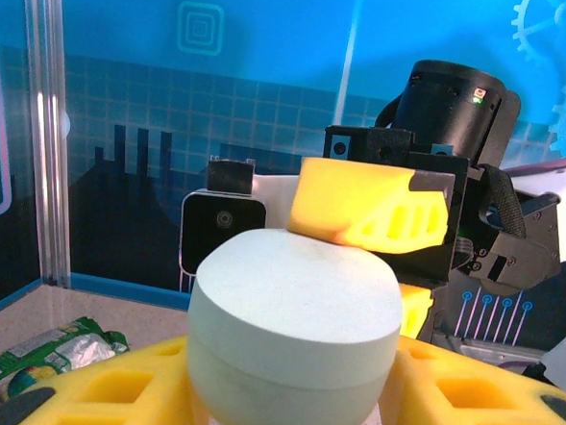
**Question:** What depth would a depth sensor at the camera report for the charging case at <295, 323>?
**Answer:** 2.4 inches

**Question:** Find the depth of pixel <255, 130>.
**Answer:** 25.3 inches

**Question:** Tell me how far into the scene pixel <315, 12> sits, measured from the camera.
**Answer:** 23.0 inches

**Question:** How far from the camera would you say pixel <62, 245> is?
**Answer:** 28.7 inches

